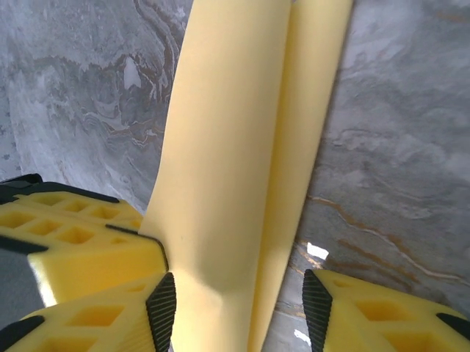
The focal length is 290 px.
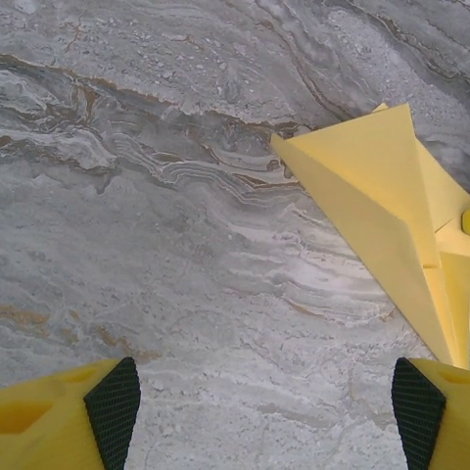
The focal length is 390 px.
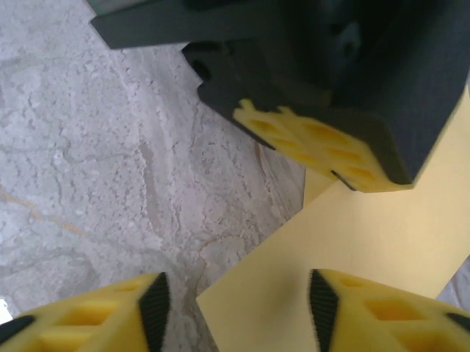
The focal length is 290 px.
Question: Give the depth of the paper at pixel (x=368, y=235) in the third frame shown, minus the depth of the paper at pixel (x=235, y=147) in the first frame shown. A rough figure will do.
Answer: 32 millimeters.

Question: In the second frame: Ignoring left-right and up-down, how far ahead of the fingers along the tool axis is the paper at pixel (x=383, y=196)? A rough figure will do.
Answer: Approx. 157 millimeters.

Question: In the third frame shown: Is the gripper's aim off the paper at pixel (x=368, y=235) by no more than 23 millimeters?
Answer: Nope.

